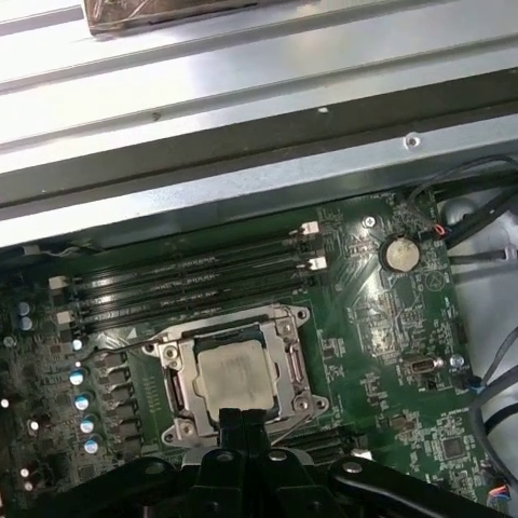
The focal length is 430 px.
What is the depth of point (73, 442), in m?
0.257
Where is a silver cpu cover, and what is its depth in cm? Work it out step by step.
Location: (236, 360)
Edges: (166, 391), (304, 363)
Size in the image = √((304 - 166)² + (391 - 363)²) = 141 px
Physical size ≈ 8.3 cm
Depth = focal length × physical size / size in the image = 430 × 8.3 / 141 = 25.3 cm
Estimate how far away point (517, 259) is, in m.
0.275
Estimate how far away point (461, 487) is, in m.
0.260
